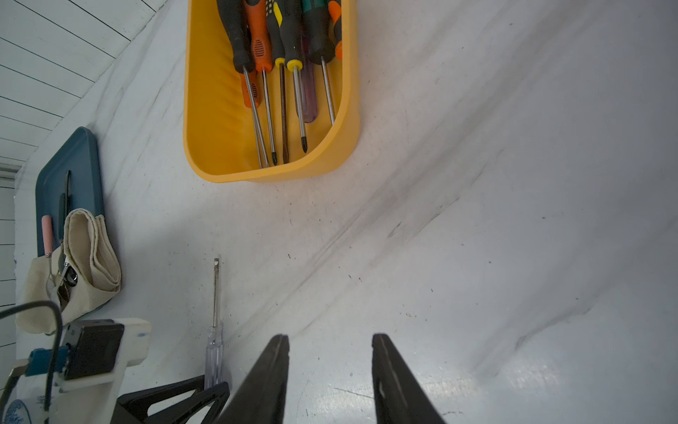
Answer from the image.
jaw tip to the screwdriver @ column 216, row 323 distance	23 cm.
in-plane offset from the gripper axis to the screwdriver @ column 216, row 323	Left by 13 cm, down by 14 cm.
